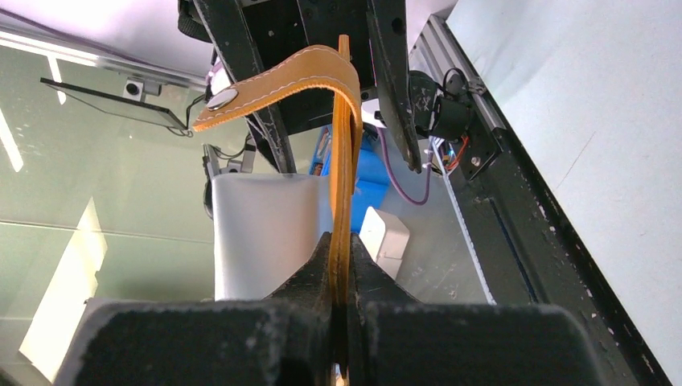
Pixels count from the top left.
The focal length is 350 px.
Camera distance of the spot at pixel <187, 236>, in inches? 64.6
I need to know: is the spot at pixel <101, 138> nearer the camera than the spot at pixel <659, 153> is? nope
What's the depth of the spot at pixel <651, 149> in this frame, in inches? 12.1
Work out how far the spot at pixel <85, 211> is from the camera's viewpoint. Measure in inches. 57.0
